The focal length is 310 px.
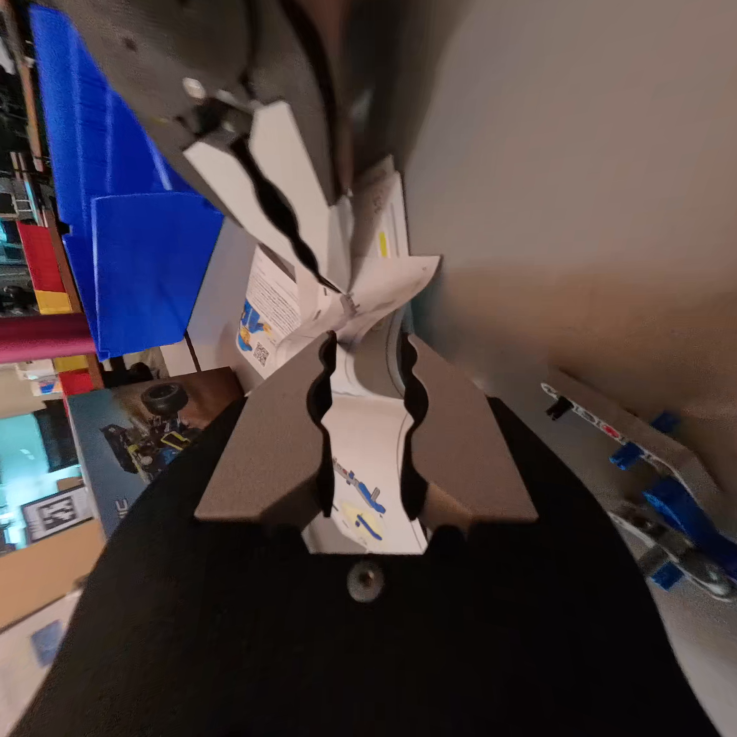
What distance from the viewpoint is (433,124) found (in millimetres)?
146

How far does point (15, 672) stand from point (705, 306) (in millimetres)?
539

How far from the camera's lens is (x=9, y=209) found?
3.917 metres

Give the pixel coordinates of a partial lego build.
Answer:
(658, 506)

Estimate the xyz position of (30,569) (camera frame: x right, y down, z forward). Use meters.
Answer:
(-0.324, 0.193, 0.296)

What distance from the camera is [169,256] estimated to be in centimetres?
31.6

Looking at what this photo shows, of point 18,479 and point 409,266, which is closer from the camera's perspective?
point 409,266

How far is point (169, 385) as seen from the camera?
312 mm

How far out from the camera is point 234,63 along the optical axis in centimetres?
10.4

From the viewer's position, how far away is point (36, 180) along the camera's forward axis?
3357mm

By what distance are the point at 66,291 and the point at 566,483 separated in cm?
207.0

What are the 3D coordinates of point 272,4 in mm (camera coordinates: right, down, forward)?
(-29, -109, 92)

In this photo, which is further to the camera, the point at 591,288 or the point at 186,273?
the point at 186,273

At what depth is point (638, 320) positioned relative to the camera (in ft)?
0.352

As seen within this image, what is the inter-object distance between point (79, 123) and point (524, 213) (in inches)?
19.17

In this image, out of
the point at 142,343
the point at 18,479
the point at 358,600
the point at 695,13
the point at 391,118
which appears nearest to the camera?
the point at 358,600

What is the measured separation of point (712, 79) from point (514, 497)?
0.425 ft

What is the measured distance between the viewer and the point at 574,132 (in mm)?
111
